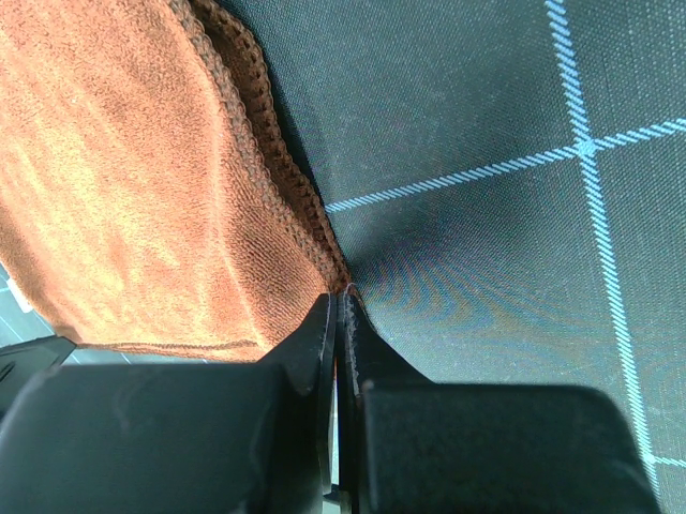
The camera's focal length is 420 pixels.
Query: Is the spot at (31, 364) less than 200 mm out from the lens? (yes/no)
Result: No
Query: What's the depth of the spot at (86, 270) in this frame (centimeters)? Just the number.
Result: 23.5
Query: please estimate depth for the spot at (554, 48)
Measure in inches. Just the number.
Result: 3.4
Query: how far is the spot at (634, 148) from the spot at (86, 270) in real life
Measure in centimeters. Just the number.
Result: 25.6
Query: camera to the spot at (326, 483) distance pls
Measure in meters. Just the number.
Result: 0.084
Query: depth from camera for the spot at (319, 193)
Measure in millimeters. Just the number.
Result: 136
